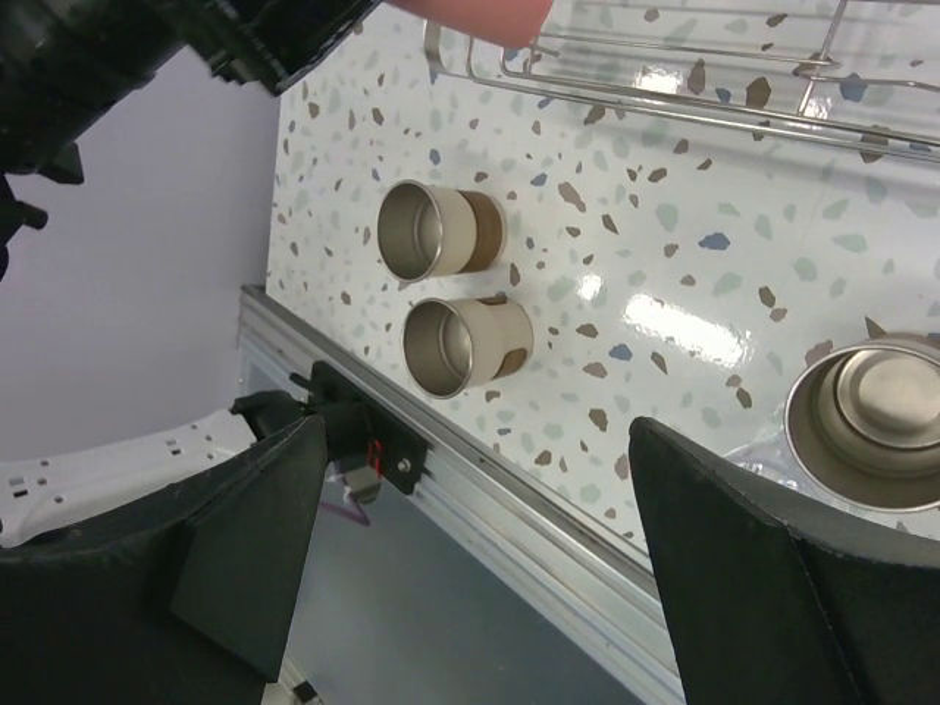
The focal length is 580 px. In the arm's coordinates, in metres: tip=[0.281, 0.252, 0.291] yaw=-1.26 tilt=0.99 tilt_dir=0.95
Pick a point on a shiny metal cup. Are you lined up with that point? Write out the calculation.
Shiny metal cup: pixel (862, 410)
Where the gripper would land if lowered straight down: (784, 342)
Gap right in the image ~ 0.044 m
Gap up in the image ~ -0.035 m
Image right, in the arm's axes = (cos(yaw), sin(yaw)) = (cos(-1.26), sin(-1.26)) = (0.306, -0.952)
Image up, in the arm's axes = (-sin(yaw), cos(yaw)) = (0.952, 0.306)
Move = gap right * image right + gap up * image up = 0.044 * (0.306, -0.952) + (-0.035) * (0.952, 0.306) = (-0.020, -0.053) m
Goal = tip + move = (0.281, 0.252) + (-0.020, -0.053) = (0.261, 0.199) m
Length of the move = sqrt((-0.020)**2 + (-0.053)**2) = 0.057 m
Lined up (within 0.02 m)? 0.057 >= 0.02, so no
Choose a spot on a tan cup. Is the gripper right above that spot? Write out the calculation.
Tan cup: pixel (451, 345)
Where the gripper would land if lowered straight down: (784, 342)
Gap right in the image ~ -0.244 m
Gap up in the image ~ -0.017 m
Image right, in the arm's axes = (cos(yaw), sin(yaw)) = (cos(-1.26), sin(-1.26)) = (0.306, -0.952)
Image up, in the arm's axes = (-sin(yaw), cos(yaw)) = (0.952, 0.306)
Move = gap right * image right + gap up * image up = -0.244 * (0.306, -0.952) + (-0.017) * (0.952, 0.306) = (-0.091, 0.227) m
Goal = tip + move = (0.281, 0.252) + (-0.091, 0.227) = (0.190, 0.479) m
Length of the move = sqrt((-0.091)**2 + 0.227**2) = 0.245 m
Lined up (within 0.02 m)? 0.245 >= 0.02, so no
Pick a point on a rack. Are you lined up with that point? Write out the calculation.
Rack: pixel (589, 62)
Where the gripper would land if lowered straight down: (784, 342)
Gap right in the image ~ -0.138 m
Gap up in the image ~ 0.192 m
Image right, in the arm's axes = (cos(yaw), sin(yaw)) = (cos(-1.26), sin(-1.26)) = (0.306, -0.952)
Image up, in the arm's axes = (-sin(yaw), cos(yaw)) = (0.952, 0.306)
Move = gap right * image right + gap up * image up = -0.138 * (0.306, -0.952) + 0.192 * (0.952, 0.306) = (0.141, 0.190) m
Goal = tip + move = (0.281, 0.252) + (0.141, 0.190) = (0.422, 0.442) m
Length of the move = sqrt(0.141**2 + 0.190**2) = 0.237 m
Lined up (within 0.02 m)? 0.237 >= 0.02, so no
